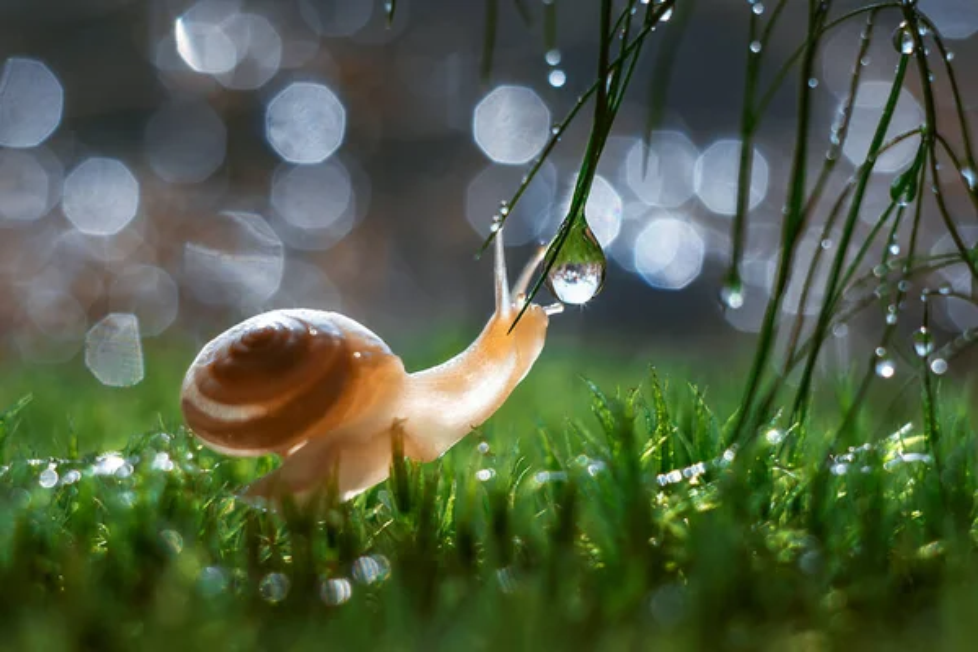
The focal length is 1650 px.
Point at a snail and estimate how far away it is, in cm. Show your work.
Pixel: (351, 390)
Edges: (188, 422), (540, 351)
Size in pixels = √((540 − 188)² + (422 − 351)²) = 359 px
True size ≈ 2.1 cm
Depth = focal length × true size ÷ size in pixels = 1650 × 2.1 ÷ 359 = 9.7 cm
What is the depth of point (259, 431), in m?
0.09
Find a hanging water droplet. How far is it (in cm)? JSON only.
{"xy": [577, 268], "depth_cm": 8.7}
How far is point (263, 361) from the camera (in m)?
0.09
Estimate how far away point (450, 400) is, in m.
0.10
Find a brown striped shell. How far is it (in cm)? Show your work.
Pixel: (289, 382)
Edges: (181, 401), (400, 362)
Size in pixels = √((400 − 181)² + (401 − 362)²) = 222 px
True size ≈ 1.3 cm
Depth = focal length × true size ÷ size in pixels = 1650 × 1.3 ÷ 222 = 9.7 cm
